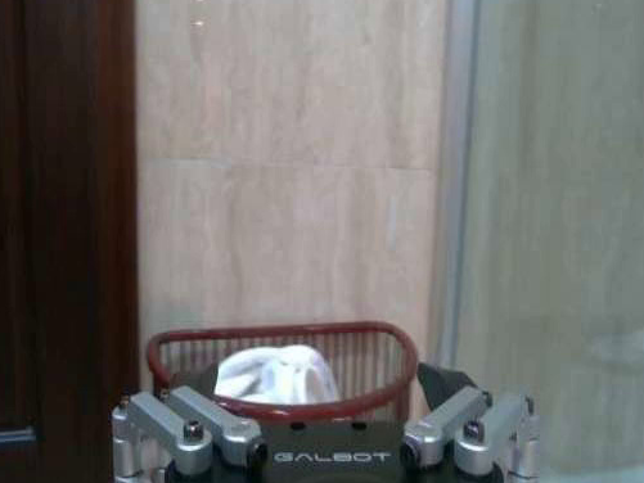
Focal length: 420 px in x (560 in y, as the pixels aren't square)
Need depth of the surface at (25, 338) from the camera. 671 millimeters
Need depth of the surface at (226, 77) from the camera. 632 millimeters
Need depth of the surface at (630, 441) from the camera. 858 millimeters
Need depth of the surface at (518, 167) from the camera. 759 millimeters
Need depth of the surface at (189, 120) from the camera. 616 millimeters
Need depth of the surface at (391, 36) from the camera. 692 millimeters
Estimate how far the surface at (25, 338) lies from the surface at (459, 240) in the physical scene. 752 millimeters
